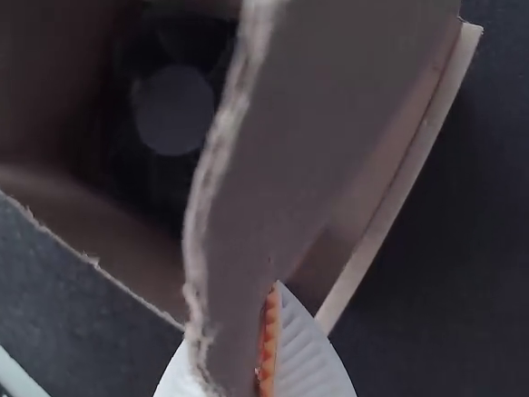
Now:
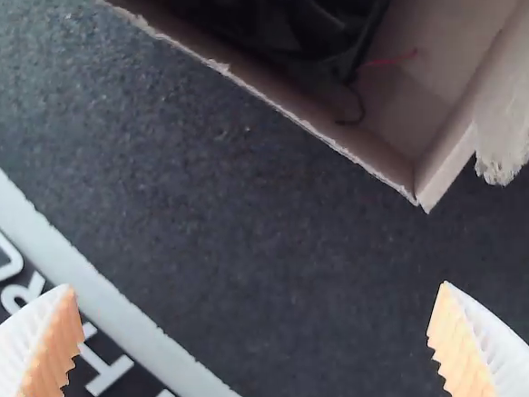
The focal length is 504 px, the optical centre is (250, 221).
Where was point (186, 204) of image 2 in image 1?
[118, 349]
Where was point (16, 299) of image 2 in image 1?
out of view
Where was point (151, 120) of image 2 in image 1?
[79, 271]
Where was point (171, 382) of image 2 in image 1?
out of view
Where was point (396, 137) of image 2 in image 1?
[301, 285]
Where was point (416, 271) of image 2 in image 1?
out of view
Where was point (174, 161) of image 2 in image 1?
[105, 310]
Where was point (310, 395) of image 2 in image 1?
out of view
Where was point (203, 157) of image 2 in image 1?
[127, 307]
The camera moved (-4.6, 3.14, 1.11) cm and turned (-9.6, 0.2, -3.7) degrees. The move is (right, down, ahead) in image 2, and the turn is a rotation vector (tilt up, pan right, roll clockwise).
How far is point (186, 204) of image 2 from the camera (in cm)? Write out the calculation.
Match in image 1: (118, 349)
Lens distortion: too large to triangulate
Estimated depth ≈ 27.1 cm
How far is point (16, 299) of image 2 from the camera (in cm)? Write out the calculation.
Match in image 1: out of view, so can't triangulate
Estimated depth ≈ 30.1 cm
